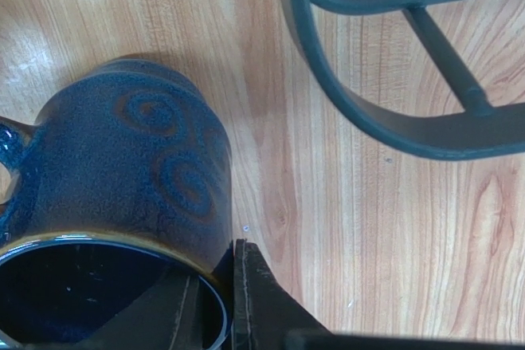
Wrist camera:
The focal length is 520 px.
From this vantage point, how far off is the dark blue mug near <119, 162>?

About 0.12 meters.

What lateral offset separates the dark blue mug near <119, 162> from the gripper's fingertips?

Approximately 0.02 meters to the left.

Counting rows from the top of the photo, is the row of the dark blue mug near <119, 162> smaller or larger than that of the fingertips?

The row number is smaller for the dark blue mug near <119, 162>.

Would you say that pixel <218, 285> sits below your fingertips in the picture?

Yes.

